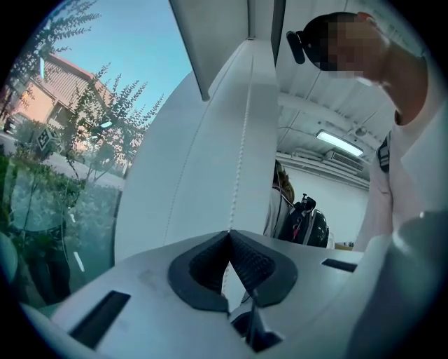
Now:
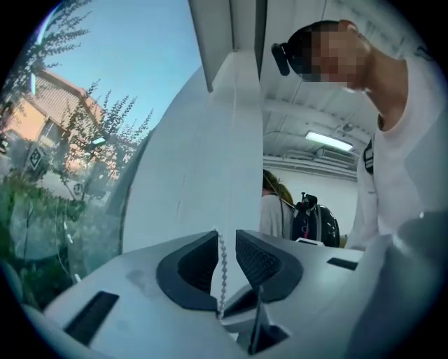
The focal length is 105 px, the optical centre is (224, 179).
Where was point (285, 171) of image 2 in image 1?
[293, 169]
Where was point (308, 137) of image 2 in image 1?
[319, 137]
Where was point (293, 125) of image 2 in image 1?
[305, 122]
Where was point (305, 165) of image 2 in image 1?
[313, 165]
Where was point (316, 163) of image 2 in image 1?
[325, 165]
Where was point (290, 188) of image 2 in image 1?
[295, 187]
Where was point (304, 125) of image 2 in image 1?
[316, 124]
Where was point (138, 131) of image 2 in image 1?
[147, 116]
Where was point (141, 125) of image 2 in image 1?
[150, 110]
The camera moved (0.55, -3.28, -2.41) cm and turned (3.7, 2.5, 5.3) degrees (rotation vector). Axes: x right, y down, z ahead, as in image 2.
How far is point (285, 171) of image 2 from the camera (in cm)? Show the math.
In image 1: (293, 169)
Lens distortion: too large to triangulate
Depth ≈ 253.4 cm
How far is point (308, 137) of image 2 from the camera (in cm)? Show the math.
In image 1: (319, 137)
Lens distortion: too large to triangulate
Depth ≈ 145.0 cm
